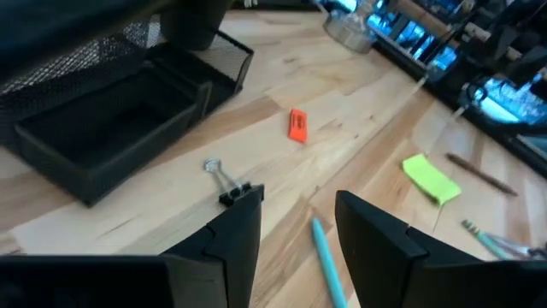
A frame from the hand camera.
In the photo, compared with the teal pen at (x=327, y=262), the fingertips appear higher.
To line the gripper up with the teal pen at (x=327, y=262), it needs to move 3 cm to the right.
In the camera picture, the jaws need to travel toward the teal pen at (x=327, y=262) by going down.
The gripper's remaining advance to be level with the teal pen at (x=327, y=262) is 8 cm.
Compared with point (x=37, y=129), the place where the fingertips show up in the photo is lower.
